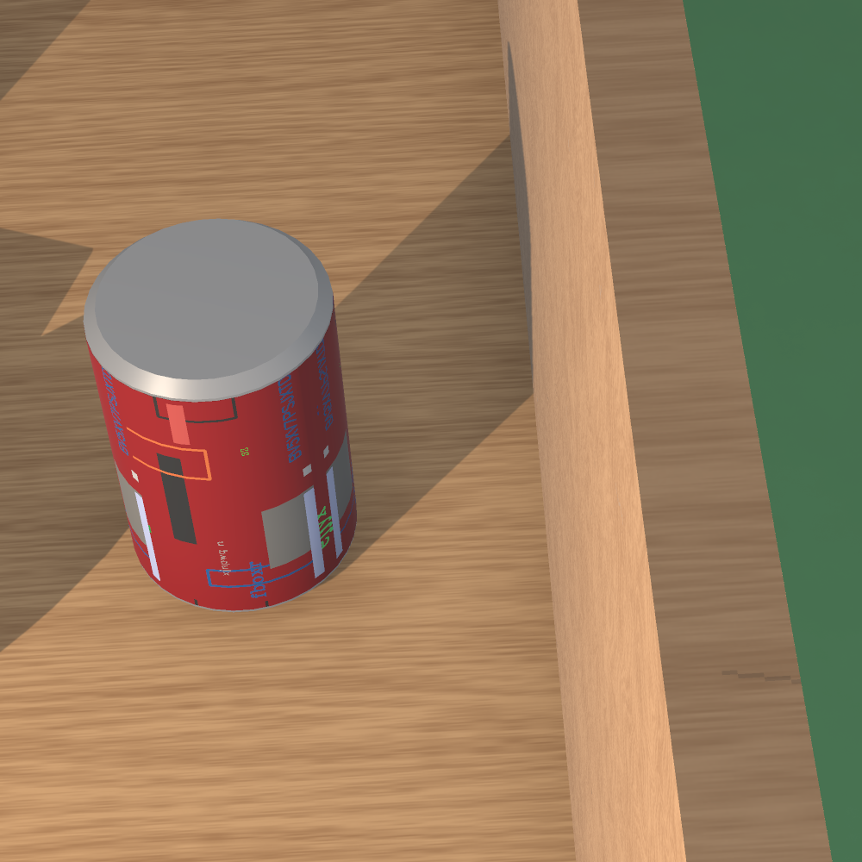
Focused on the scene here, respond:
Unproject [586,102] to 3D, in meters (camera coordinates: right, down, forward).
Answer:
(0.029, -0.062, 0.435)

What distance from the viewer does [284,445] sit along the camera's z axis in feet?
2.251

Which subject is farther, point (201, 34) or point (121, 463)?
point (201, 34)

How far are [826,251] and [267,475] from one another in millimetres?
1250

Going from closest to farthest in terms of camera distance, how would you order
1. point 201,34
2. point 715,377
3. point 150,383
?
point 715,377, point 150,383, point 201,34

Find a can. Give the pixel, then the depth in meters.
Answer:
(225, 411), 0.666 meters

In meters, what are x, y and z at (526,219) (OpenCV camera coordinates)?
(0.032, -0.070, 0.770)

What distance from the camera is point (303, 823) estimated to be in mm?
691

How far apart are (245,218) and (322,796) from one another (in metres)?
0.254

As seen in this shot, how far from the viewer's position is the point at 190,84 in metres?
0.914

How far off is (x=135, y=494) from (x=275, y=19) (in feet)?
0.961

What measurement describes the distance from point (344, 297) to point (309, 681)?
0.167 meters

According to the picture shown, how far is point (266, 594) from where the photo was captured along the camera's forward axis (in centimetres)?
73.3

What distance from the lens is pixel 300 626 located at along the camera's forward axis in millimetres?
738

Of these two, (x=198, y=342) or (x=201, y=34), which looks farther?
(x=201, y=34)

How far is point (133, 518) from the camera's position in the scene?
730 mm

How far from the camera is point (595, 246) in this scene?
43.5cm

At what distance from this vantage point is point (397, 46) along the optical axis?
92.3 cm
